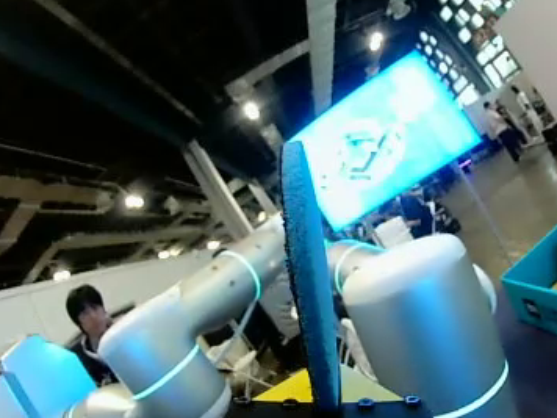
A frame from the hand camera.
| nearest pick (the spot at pixel <160, 237>, the spot at pixel <402, 274>) | spot at pixel <402, 274> |
| depth excess of the spot at pixel <266, 301> over the spot at pixel <224, 393> (meters) | 2.97 |
| the spot at pixel <479, 174> camera distance (meters) | 6.35 |
| distance from camera to the spot at pixel <149, 276> (meters) | 4.72 |
| estimated depth of the spot at pixel <401, 7> (meters) | 5.62 |
